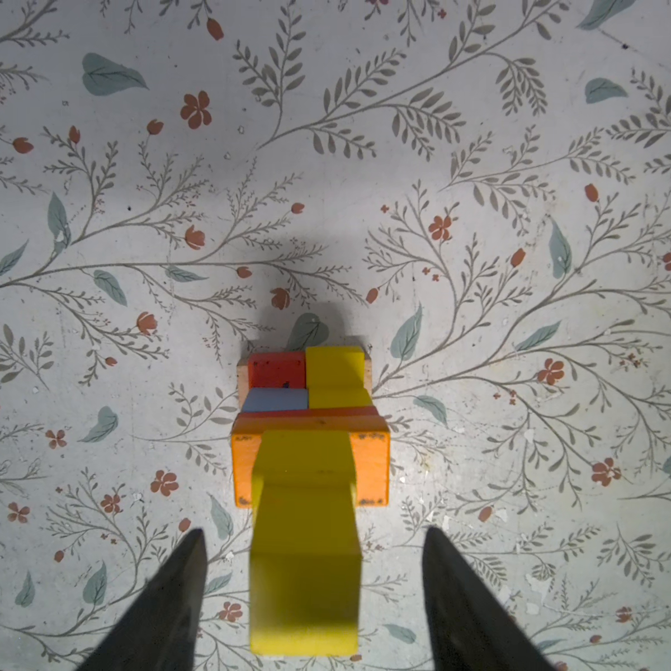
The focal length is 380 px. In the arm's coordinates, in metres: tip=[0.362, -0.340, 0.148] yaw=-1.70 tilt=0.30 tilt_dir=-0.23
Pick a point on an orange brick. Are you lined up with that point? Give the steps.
Orange brick: pixel (366, 427)
Spot straight below the gripper: (310, 554)
Offset right in the picture ≈ 0.023 m
Offset up in the picture ≈ 0.012 m
Picture right, in the arm's axes = (cos(yaw), sin(yaw)) = (cos(-1.70), sin(-1.70)) = (-0.129, -0.992)
Picture up, in the arm's axes = (-sin(yaw), cos(yaw)) = (0.992, -0.129)
Move = offset right × picture right + offset up × picture up = 0.023 × (-0.129, -0.992) + 0.012 × (0.992, -0.129) = (0.009, -0.024) m
New position = tip + move = (0.362, -0.340) + (0.009, -0.024) = (0.371, -0.364) m
Distance to move = √(0.009² + (-0.024)²) = 0.026 m
Lined up (within 0.02 m)? 0.026 ≥ 0.02, so no
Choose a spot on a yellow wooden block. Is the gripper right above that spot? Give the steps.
Yellow wooden block: pixel (332, 367)
Spot straight below the gripper: (310, 554)
Offset right in the picture ≈ 0.016 m
Offset up in the picture ≈ 0.020 m
Picture right, in the arm's axes = (cos(yaw), sin(yaw)) = (cos(-1.70), sin(-1.70)) = (-0.129, -0.992)
Picture up, in the arm's axes = (-sin(yaw), cos(yaw)) = (0.992, -0.129)
Move = offset right × picture right + offset up × picture up = 0.016 × (-0.129, -0.992) + 0.020 × (0.992, -0.129) = (0.018, -0.018) m
New position = tip + move = (0.362, -0.340) + (0.018, -0.018) = (0.380, -0.358) m
Distance to move = √(0.018² + (-0.018)²) = 0.025 m
Lined up (within 0.02 m)? 0.025 ≥ 0.02, so no
